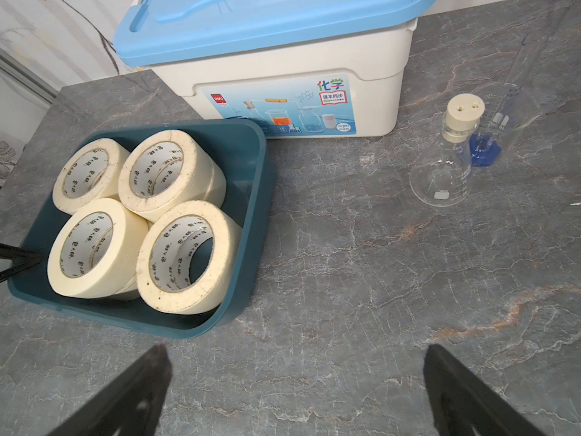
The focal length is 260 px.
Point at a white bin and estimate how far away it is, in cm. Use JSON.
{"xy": [312, 83], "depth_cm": 27.0}
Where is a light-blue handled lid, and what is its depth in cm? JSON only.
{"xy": [182, 24], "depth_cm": 26.1}
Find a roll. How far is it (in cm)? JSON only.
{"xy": [195, 222], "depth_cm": 30.5}
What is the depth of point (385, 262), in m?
0.286
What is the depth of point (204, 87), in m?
0.308
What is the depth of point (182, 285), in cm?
31.5
